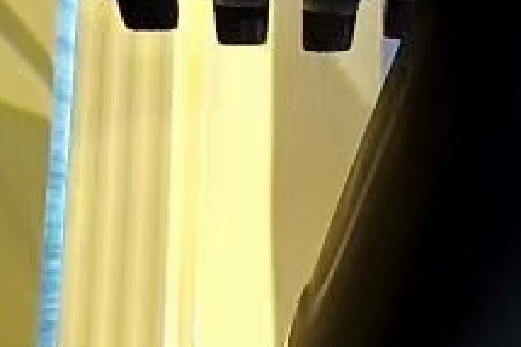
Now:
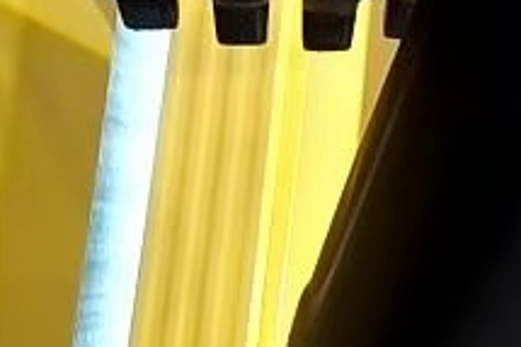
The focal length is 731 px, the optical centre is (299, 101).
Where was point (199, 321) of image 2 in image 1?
out of view
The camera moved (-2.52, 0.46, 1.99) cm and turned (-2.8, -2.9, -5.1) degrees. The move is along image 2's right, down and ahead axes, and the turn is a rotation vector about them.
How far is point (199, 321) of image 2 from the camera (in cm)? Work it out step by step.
Same point in image 1: out of view, so can't triangulate
Estimated depth ≈ 26.4 cm
